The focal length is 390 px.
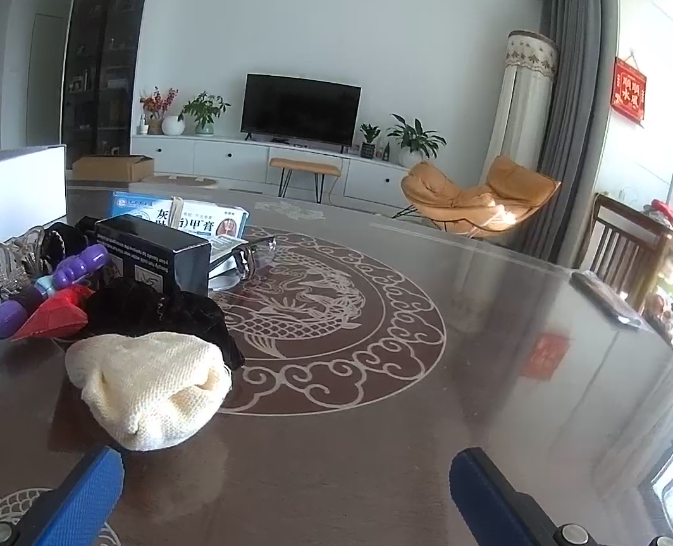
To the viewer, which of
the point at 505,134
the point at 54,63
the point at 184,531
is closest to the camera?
the point at 184,531

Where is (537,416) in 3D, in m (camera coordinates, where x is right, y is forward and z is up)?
(0.149, 0.240, -0.096)

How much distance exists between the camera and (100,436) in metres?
0.152

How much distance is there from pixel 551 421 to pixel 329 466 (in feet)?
0.573

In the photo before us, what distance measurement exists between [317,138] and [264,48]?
2.888 ft

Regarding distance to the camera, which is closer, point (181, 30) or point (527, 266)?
point (527, 266)

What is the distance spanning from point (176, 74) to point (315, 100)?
3.920 feet

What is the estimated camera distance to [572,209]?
2260 millimetres

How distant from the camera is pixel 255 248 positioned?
362mm

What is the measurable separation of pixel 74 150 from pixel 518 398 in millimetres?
3834

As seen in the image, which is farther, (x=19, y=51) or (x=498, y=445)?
(x=19, y=51)

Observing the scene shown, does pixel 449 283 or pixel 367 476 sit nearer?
pixel 367 476

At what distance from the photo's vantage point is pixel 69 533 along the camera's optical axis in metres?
0.056

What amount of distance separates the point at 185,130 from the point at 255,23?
3.552ft

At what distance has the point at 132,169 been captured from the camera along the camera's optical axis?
2.585 m

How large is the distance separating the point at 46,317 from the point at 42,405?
1.93 inches

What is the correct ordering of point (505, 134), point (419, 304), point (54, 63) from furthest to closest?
point (54, 63) → point (505, 134) → point (419, 304)

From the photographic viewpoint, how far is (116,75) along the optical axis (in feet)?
8.768

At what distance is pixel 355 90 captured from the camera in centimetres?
277.3

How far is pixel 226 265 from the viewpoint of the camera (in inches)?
12.74

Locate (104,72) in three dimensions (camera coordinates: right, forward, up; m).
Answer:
(-1.919, 2.656, 1.877)

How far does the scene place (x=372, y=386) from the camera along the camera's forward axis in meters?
0.237

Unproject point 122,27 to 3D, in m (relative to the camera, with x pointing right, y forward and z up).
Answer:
(-1.707, 2.517, 2.244)
